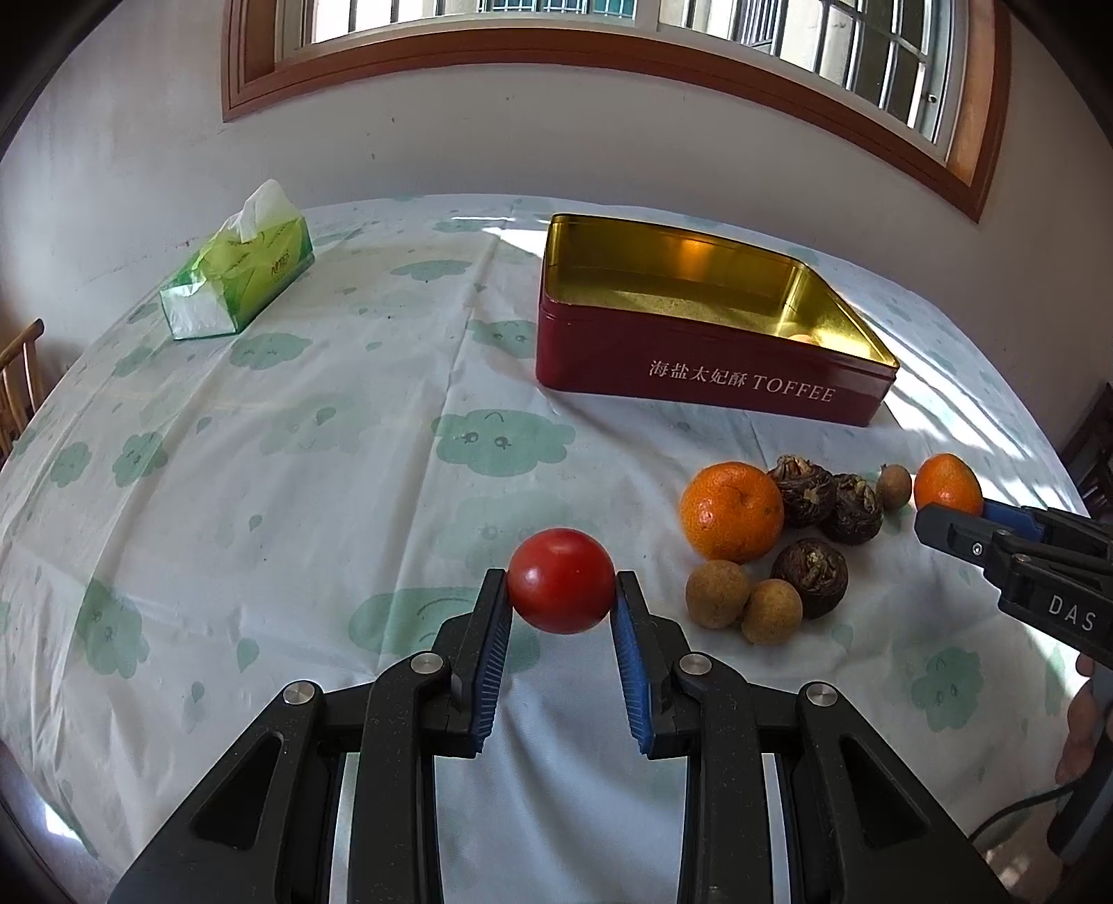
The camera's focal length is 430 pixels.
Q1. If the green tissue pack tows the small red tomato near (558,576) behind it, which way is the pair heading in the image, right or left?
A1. left

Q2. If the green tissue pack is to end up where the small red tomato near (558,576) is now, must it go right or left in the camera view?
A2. right

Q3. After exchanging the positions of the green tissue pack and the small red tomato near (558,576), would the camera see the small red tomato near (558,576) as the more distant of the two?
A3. yes

